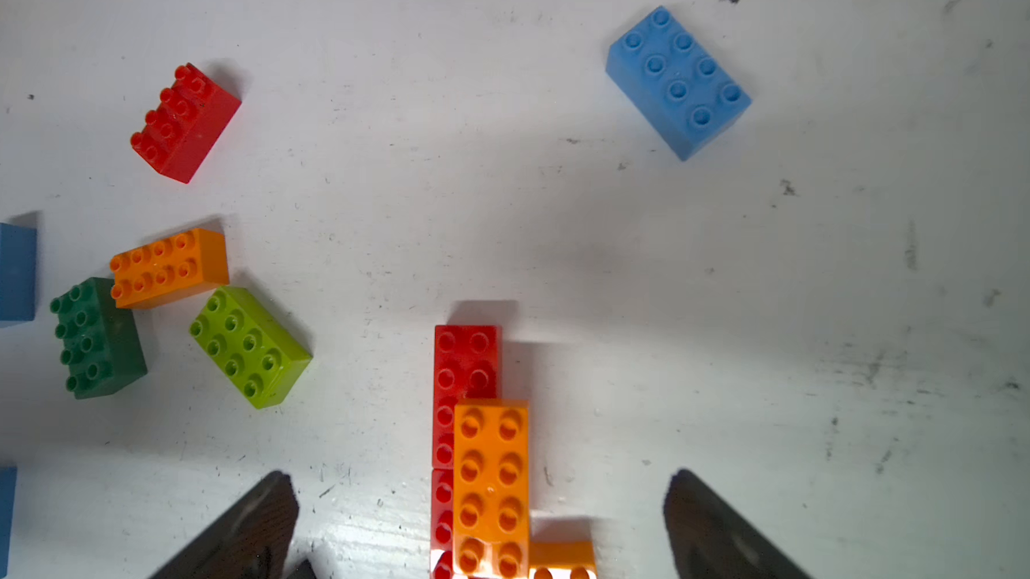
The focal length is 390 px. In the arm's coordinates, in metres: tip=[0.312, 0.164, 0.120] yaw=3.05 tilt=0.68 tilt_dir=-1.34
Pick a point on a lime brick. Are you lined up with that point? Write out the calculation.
Lime brick: pixel (250, 347)
Spot straight below the gripper: (522, 430)
Offset right in the picture ≈ -0.151 m
Offset up in the picture ≈ 0.030 m
Picture right, in the arm's axes = (cos(yaw), sin(yaw)) = (cos(3.05), sin(3.05)) = (-0.996, 0.091)
Picture up, in the arm's axes = (-sin(yaw), cos(yaw)) = (-0.091, -0.996)
Move = offset right * picture right + offset up * picture up = -0.151 * (-0.996, 0.091) + 0.030 * (-0.091, -0.996) = (0.148, -0.044) m
Target = tip + move = (0.312, 0.164) + (0.148, -0.044) = (0.460, 0.120) m
Distance to move = sqrt(0.148^2 + (-0.044)^2) = 0.154 m
Lined up (within 0.02 m)? 0.154 >= 0.02, so no
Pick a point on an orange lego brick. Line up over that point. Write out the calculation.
Orange lego brick: pixel (177, 268)
Spot straight below the gripper: (522, 430)
Offset right in the picture ≈ -0.200 m
Offset up in the picture ≈ 0.072 m
Picture right, in the arm's axes = (cos(yaw), sin(yaw)) = (cos(3.05), sin(3.05)) = (-0.996, 0.091)
Picture up, in the arm's axes = (-sin(yaw), cos(yaw)) = (-0.091, -0.996)
Move = offset right * picture right + offset up * picture up = -0.200 * (-0.996, 0.091) + 0.072 * (-0.091, -0.996) = (0.193, -0.090) m
Target = tip + move = (0.312, 0.164) + (0.193, -0.090) = (0.505, 0.074) m
Distance to move = sqrt(0.193^2 + (-0.090)^2) = 0.213 m
Already lined up (within 0.02 m)? 0.213 >= 0.02, so no
